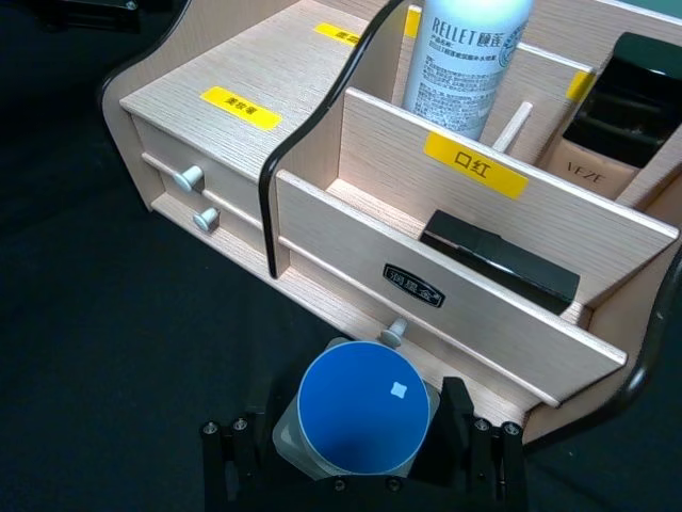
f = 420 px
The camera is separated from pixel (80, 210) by 11.3 inches.
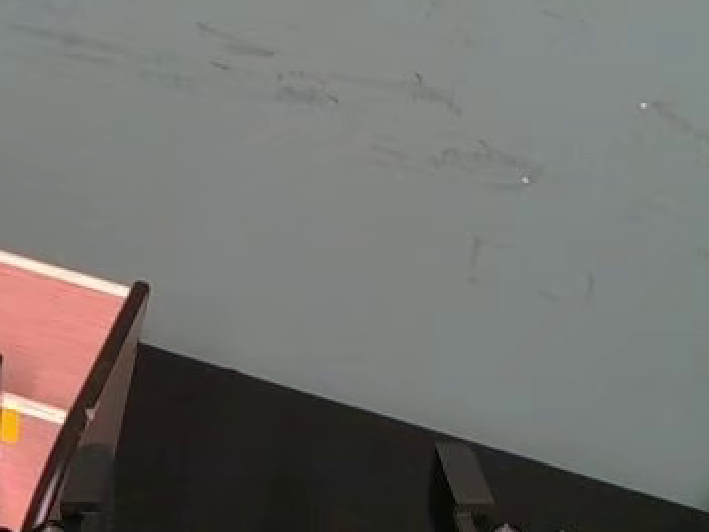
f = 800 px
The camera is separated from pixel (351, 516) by 15.5 inches.
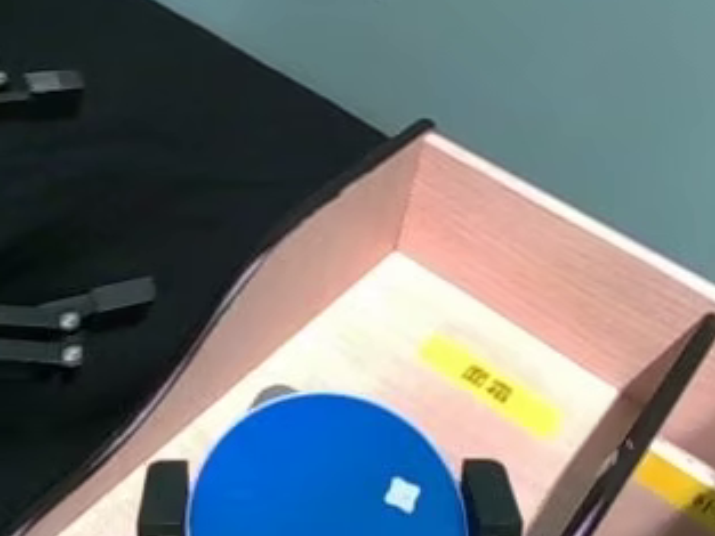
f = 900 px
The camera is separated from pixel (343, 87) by 21.6 inches.
